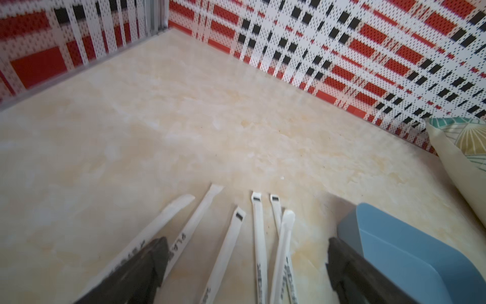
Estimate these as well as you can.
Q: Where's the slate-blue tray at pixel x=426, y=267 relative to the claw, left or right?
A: right
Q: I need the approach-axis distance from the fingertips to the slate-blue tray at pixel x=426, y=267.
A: 8.1 centimetres
